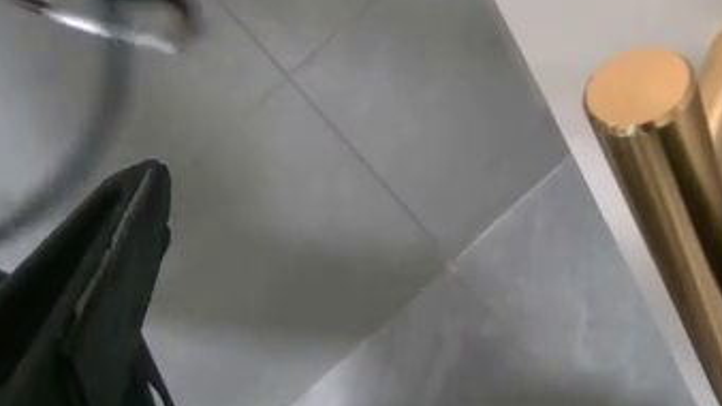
Q1. I need the actual distance from point (641, 400) to point (315, 357), not the on-screen one. Round it. Tell me briefly.
A1. 16 inches

Q2. Point (315, 357) vs point (54, 204): is the first one nearer the camera?
A2. no

Q3. Estimate the camera's range to point (417, 208). Round it. Tell me briefly.
A3. Approximately 33 inches.

Q4. Work out which of point (541, 169) and point (641, 400) is closer to the camera. Tell me briefly.
A4. That's point (641, 400).

Q5. Which is closer to the camera if you compare point (415, 63) and point (447, 347)? Tell me briefly.
A5. Point (415, 63) is the nearer one.

